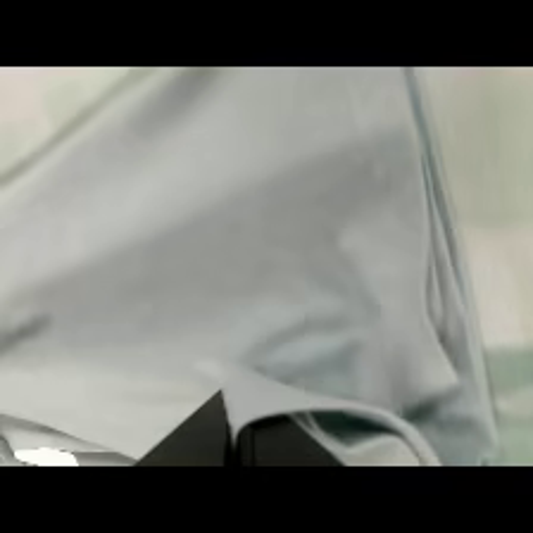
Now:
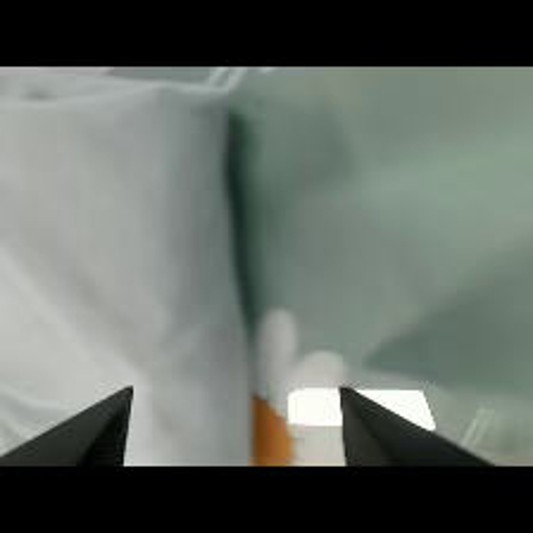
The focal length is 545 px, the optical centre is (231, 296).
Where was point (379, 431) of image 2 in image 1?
on the gripper
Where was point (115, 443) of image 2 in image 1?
on the gripper
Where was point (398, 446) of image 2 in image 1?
on the gripper
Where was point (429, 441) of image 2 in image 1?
on the gripper
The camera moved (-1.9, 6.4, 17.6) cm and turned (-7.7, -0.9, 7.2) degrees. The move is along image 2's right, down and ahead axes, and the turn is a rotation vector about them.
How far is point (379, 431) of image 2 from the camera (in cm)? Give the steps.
In image 1: it moves with the camera, so can't triangulate
Estimated depth ~ 15.8 cm
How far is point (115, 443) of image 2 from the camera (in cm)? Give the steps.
In image 1: it moves with the camera, so can't triangulate
Estimated depth ~ 17.5 cm
